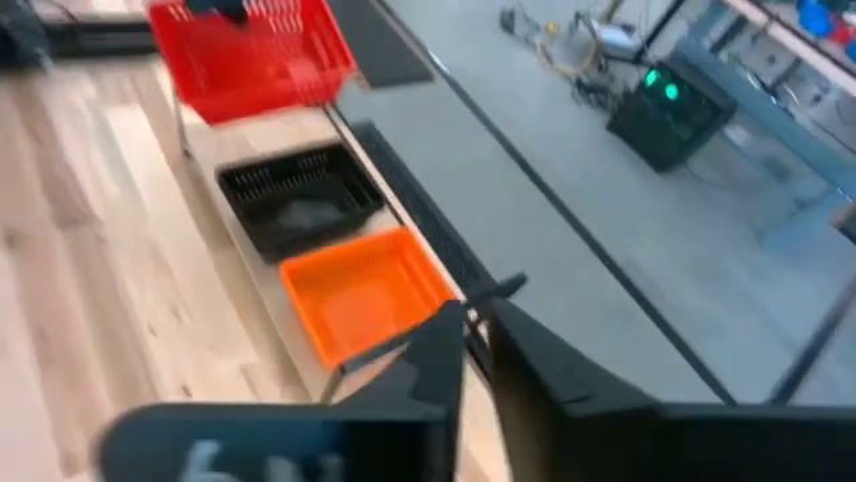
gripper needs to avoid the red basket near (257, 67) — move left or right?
Right

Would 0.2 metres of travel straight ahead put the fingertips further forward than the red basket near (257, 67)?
No

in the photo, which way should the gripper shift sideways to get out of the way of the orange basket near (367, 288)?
Right

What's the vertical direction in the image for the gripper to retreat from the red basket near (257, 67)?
Down

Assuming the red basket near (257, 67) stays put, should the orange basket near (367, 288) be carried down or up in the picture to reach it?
Up

